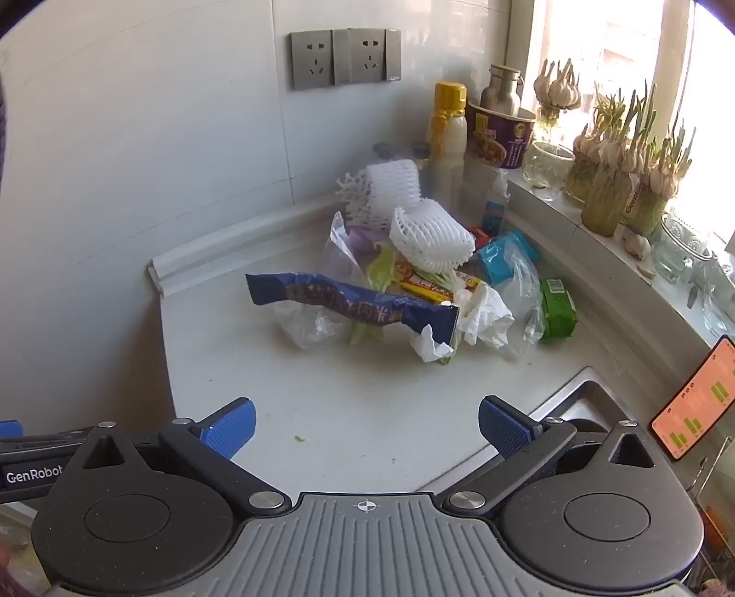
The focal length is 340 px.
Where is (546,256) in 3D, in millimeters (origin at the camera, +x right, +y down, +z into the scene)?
(275, -95, 490)

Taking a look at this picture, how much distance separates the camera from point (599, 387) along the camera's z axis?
371mm

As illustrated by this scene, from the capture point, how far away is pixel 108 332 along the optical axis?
1.530ft

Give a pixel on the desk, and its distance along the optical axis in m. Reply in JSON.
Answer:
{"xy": [276, 413], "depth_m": 0.343}

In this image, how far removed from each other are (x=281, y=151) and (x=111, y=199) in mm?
256

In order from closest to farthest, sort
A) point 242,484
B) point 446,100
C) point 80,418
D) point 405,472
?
1. point 242,484
2. point 405,472
3. point 446,100
4. point 80,418

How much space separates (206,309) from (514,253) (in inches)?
16.48

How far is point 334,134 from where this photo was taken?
1.562 ft

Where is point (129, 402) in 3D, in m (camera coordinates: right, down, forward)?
(-0.505, 0.178, 0.580)

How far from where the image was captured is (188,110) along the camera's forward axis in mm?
339

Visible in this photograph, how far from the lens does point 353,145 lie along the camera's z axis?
504 mm

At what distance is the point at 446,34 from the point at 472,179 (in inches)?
10.58

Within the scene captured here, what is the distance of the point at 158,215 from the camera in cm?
41.1

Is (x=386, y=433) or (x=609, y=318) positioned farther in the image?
(x=609, y=318)

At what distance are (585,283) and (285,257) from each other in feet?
1.51

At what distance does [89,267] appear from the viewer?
385 millimetres

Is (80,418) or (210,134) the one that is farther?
(80,418)

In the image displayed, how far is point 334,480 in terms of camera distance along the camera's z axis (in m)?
0.30
